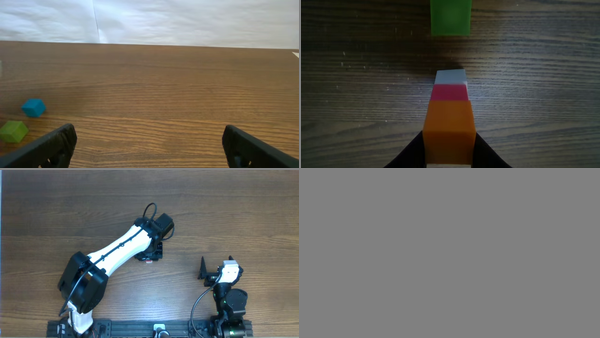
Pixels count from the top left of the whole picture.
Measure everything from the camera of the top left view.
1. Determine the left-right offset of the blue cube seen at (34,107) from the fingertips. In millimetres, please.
left 231 mm
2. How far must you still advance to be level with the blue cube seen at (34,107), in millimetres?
approximately 168 mm
